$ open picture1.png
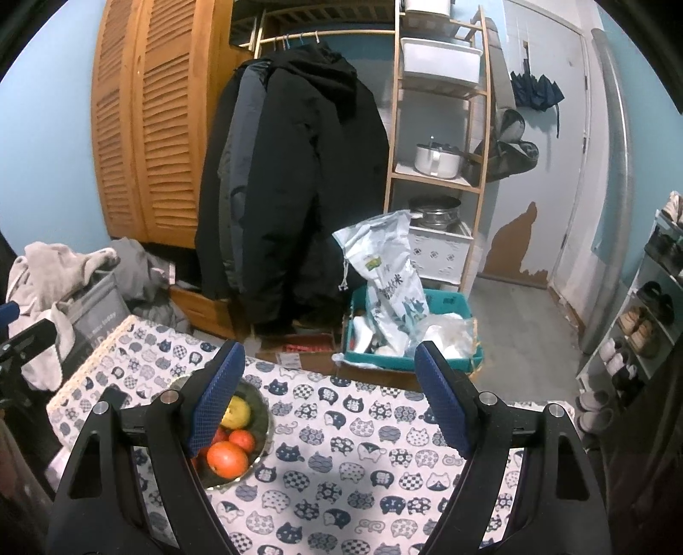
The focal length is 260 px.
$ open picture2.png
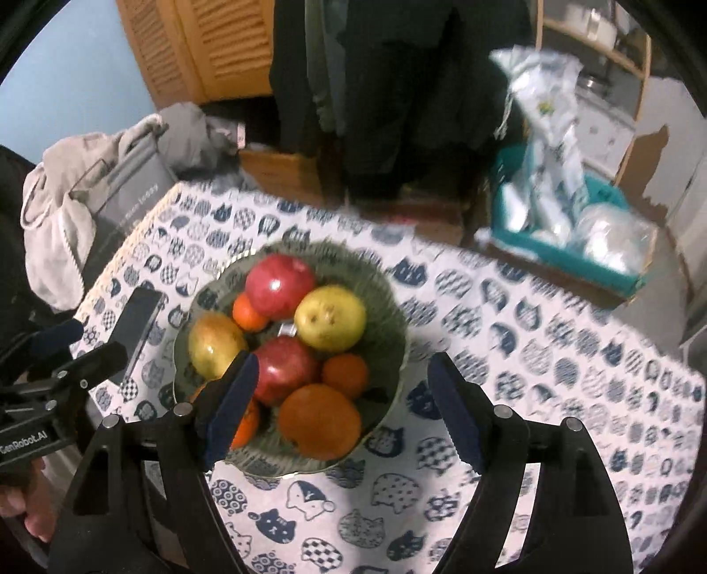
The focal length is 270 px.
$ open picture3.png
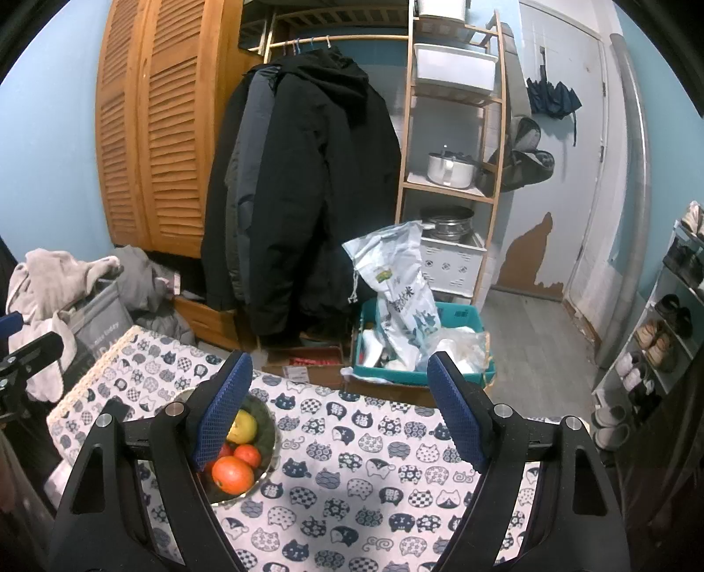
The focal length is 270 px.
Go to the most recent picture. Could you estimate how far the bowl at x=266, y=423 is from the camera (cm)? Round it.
40
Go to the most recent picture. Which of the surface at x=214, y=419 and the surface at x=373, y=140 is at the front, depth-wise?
surface at x=214, y=419
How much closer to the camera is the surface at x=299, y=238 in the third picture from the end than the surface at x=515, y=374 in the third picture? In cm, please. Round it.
33
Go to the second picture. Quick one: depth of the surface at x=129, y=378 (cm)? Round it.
28
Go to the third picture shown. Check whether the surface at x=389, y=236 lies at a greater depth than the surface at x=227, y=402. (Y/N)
Y
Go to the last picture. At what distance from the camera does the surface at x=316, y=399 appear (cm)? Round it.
47
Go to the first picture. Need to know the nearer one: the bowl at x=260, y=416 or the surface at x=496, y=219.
bowl at x=260, y=416
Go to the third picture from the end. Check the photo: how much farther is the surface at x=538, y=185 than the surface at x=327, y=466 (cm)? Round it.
83
